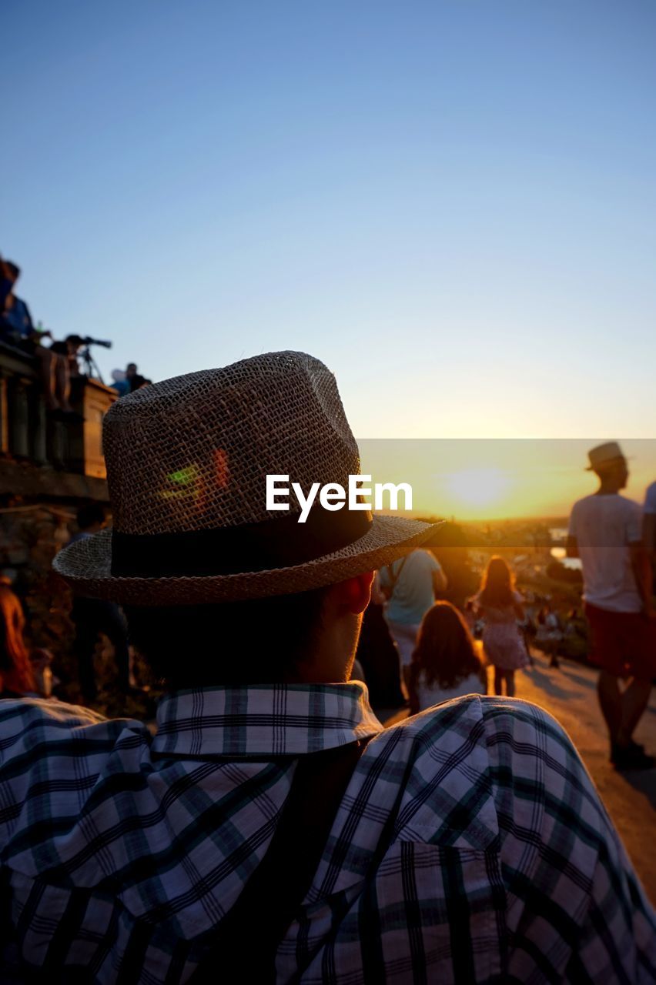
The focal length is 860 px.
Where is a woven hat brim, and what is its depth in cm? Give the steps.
Pixel: (235, 586)
Edge pixels: (70, 583), (427, 539)
Apparent size = √((427 − 70)² + (583 − 539)²) = 360 px
Physical size ≈ 26.9 cm
Depth = focal length × physical size / apparent size = 860 × 26.9 / 360 = 64.3 cm
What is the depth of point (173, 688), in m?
0.630
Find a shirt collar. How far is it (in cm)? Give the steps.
Pixel: (263, 719)
Edge pixels: (158, 727), (371, 713)
Apparent size = √((371 − 158)² + (727 − 713)²) = 213 px
Physical size ≈ 15.0 cm
Depth = focal length × physical size / apparent size = 860 × 15.0 / 213 = 60.6 cm
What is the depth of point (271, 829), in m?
0.570
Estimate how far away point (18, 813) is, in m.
0.624
